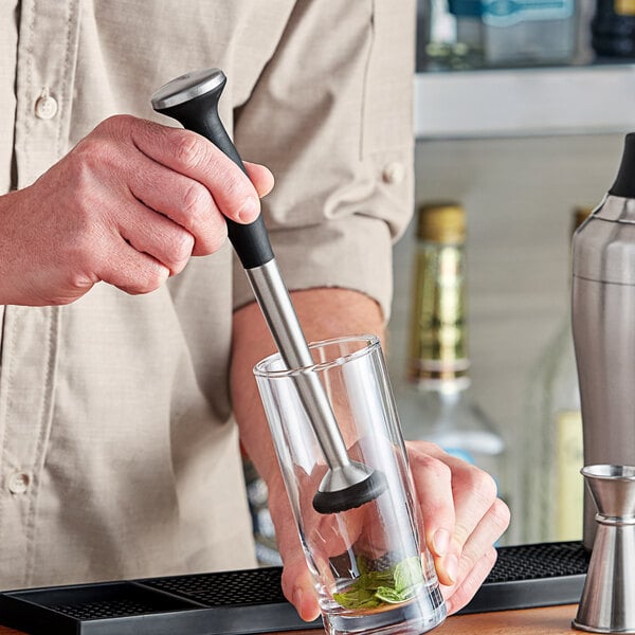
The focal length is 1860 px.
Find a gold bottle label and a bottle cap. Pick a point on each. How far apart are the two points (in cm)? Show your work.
Gold bottle label: at (438, 313), depth ≈ 134.0 cm
Bottle cap: at (441, 222), depth ≈ 131.7 cm
Offset in the image plane ≈ 6.4 cm
Depth offset = 134.0 − 131.7 = 2.3 cm
Straight-line distance = √(offset in the image plane² + depth offset²) = √(6.4² + 2.3²) = 6.8 cm
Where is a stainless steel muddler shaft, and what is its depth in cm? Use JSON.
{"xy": [272, 300], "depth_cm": 83.3}
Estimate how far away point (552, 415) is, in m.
1.37
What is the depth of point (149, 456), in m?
1.08
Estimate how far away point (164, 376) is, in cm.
107.8
